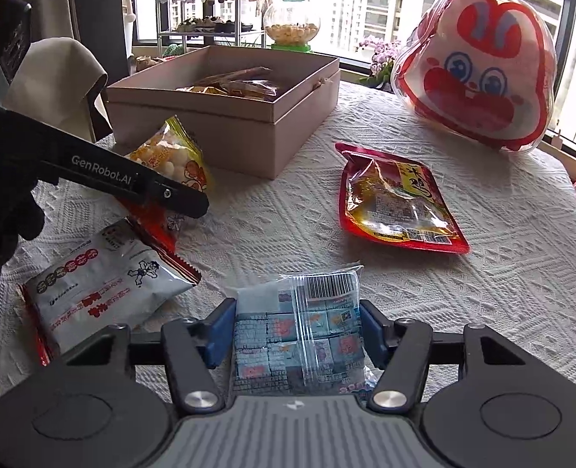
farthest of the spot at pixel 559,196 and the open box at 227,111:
spot at pixel 559,196
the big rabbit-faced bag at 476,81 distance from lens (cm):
30
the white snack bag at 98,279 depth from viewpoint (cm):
16
